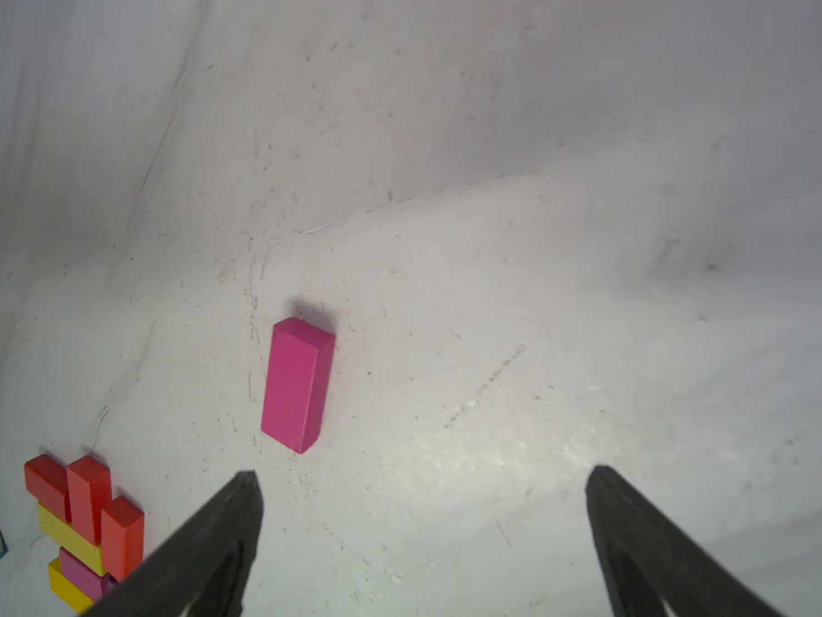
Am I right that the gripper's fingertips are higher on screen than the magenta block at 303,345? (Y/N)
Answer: N.
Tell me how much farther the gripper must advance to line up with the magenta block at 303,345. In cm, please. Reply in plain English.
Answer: In the pointing direction, the distance still to close between the jaws and the magenta block at 303,345 is 8.5cm.
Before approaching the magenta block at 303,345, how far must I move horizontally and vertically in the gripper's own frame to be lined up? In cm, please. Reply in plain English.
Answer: In the tool frame, pointing the fingers straight at the magenta block at 303,345 calls for a shift of 5.8cm to the left and 2.1cm down.
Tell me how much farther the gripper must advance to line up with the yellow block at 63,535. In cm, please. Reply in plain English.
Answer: In the pointing direction, the distance still to close between the jaws and the yellow block at 63,535 is 13.1cm.
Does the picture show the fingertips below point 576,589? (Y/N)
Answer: N.
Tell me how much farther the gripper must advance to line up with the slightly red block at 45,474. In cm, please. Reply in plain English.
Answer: In the pointing direction, the distance still to close between the jaws and the slightly red block at 45,474 is 15.2cm.
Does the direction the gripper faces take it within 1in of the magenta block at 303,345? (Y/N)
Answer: N
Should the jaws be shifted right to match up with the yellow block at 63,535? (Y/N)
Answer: N
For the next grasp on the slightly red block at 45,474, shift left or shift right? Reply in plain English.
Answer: Aligning the TCP with the slightly red block at 45,474 requires a shift to the left.
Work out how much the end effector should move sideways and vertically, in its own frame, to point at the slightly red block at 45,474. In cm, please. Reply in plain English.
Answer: The sideways and vertical offset from the gripper's axis to the slightly red block at 45,474 is 32.6cm to the left and 19.8cm down.
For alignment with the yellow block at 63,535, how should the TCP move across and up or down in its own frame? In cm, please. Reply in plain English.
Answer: The sideways and vertical offset from the gripper's axis to the yellow block at 63,535 is 31.2cm to the left and 24.4cm down.
